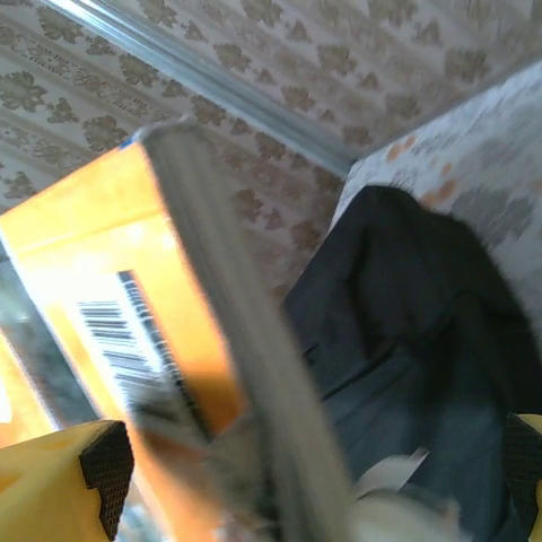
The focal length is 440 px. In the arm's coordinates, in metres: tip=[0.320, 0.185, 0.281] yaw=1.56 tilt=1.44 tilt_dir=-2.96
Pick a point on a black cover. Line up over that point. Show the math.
Black cover: pixel (411, 326)
Where the gripper would land: (316, 438)
Offset right in the image ≈ -0.102 m, after correcting for the viewing angle (in raw pixels, the point is right of the landing spot)
Offset up in the image ≈ 0.206 m
Image right, in the arm's axes = (cos(yaw), sin(yaw)) = (cos(1.56), sin(1.56)) = (0.011, 1.000)
Image up, in the arm's axes = (-sin(yaw), cos(yaw)) = (-1.000, 0.011)
Move = offset right · image right + offset up · image up = -0.102 · (0.011, 1.000) + 0.206 · (-1.000, 0.011) = (-0.207, -0.100) m
Goal = tip + move = (0.320, 0.185) + (-0.207, -0.100) = (0.113, 0.085) m
Distance to move = √((-0.207)² + (-0.100)²) = 0.230 m
Lined up already (within 0.02 m)? 0.230 ≥ 0.02, so no
